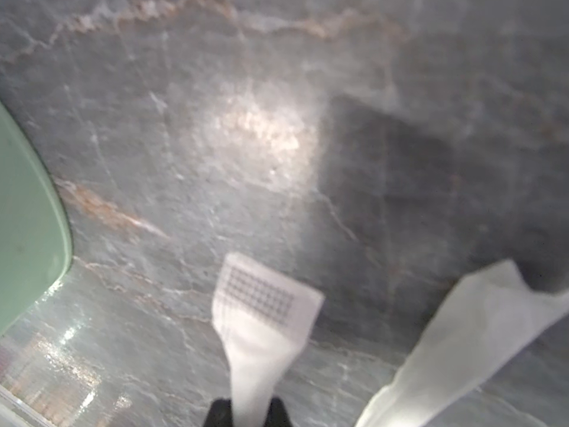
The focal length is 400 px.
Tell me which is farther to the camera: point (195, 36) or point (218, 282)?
point (218, 282)

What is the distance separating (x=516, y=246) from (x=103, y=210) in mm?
95

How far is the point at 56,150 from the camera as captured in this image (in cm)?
9.9

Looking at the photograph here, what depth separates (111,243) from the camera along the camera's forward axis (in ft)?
0.378

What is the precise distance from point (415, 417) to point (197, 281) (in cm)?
6.1

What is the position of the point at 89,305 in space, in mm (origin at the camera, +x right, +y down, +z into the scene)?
(-76, 33, 148)

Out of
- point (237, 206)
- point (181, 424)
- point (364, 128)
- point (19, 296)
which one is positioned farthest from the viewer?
point (181, 424)

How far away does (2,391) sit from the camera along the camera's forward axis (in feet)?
1.108

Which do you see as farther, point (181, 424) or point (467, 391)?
point (181, 424)

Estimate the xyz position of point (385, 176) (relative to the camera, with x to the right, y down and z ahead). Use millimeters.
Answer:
(16, -6, 68)

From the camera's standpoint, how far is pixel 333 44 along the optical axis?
0.059 m

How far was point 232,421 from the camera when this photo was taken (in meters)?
0.089

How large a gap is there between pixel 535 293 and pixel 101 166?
93 mm

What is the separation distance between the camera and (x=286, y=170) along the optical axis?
0.075m

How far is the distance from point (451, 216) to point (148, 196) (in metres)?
0.066

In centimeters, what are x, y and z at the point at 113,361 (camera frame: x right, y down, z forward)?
(-7.7, 6.1, 17.2)

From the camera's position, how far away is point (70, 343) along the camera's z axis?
183 millimetres

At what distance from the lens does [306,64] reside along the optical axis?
0.062 metres

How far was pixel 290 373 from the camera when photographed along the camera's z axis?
0.382 feet

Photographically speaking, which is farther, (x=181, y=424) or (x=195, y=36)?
(x=181, y=424)

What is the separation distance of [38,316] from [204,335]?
0.108 meters

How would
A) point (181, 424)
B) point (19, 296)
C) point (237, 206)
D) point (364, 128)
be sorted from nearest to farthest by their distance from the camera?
point (364, 128)
point (237, 206)
point (19, 296)
point (181, 424)

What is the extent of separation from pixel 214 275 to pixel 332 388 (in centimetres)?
4.4
